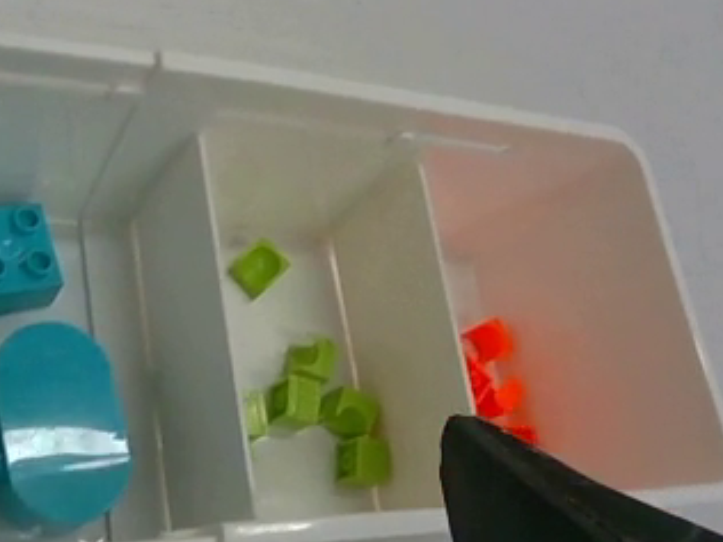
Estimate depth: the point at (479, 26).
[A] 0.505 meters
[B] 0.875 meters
[A] 0.505 meters
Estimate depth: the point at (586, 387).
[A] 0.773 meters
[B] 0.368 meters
[B] 0.368 meters
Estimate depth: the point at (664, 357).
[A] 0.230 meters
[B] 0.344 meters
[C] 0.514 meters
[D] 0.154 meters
[B] 0.344 meters
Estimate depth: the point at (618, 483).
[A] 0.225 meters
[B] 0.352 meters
[B] 0.352 meters
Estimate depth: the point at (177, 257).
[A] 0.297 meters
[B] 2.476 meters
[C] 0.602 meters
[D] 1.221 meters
[A] 0.297 meters
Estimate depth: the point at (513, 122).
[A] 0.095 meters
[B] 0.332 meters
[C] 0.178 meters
[B] 0.332 meters
